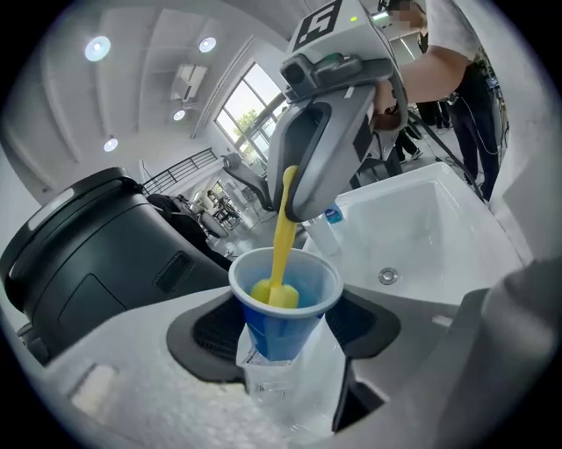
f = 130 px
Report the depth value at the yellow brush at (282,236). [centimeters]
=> ~9.1cm
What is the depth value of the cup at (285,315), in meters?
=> ~0.062m
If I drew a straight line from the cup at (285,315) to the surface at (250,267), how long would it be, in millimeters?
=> ~60mm
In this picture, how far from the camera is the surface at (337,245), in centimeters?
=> ~33.8cm
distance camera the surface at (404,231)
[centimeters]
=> ~32.3cm
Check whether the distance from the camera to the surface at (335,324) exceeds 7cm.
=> Yes
